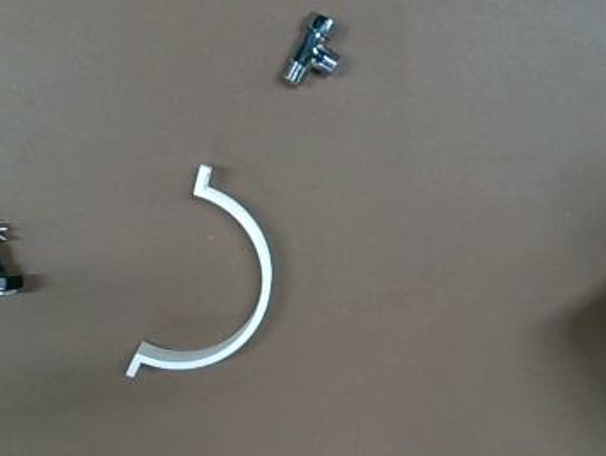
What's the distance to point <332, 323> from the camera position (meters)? 0.586 meters
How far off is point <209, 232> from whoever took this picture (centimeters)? 57.3 centimeters
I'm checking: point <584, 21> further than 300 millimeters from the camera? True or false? True
